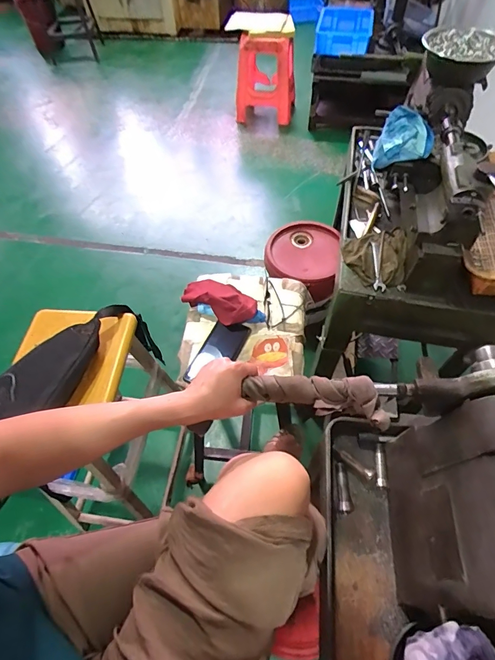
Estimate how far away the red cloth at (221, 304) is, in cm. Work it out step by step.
Opposite edges: (188, 283), (252, 318)
Actual span ≈ 16.0 cm
Span in the image = √((252 − 188)² + (318 − 283)²) = 73 px
Focal length ≈ 380 px
Depth = focal length × actual span / span in the image = 380 × 16.0 / 73 = 83.3 cm
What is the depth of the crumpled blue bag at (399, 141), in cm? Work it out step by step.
Opposite edges: (402, 105), (402, 162)
Actual span ≈ 12.1 cm
Span in the image = 162 − 105 = 57 px
Depth = focal length × actual span / span in the image = 380 × 12.1 / 57 = 80.7 cm
